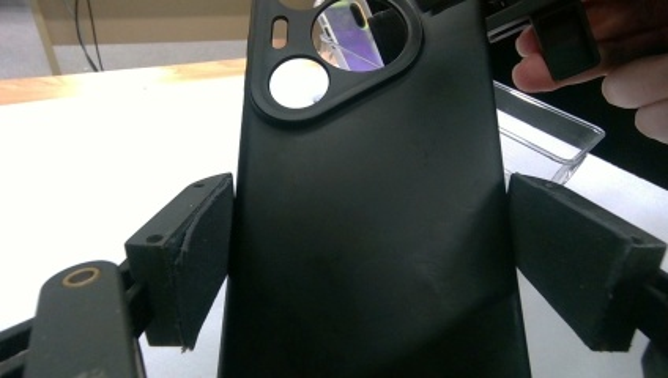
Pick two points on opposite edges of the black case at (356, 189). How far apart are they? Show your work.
Physical span ≈ 7.6 cm
Endpoints: (237, 189), (503, 189)
Span in pixels = 503 - 237 = 266 px
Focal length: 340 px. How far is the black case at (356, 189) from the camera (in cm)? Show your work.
Distance from the camera = focal length × physical span / span in pixels = 340 × 7.6 / 266 = 9.7 cm
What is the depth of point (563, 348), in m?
0.198
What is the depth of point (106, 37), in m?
1.130
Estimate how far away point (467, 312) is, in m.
0.089
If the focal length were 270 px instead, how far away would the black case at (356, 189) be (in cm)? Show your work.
Distance from the camera = focal length × physical span / span in pixels = 270 × 7.6 / 266 = 7.7 cm
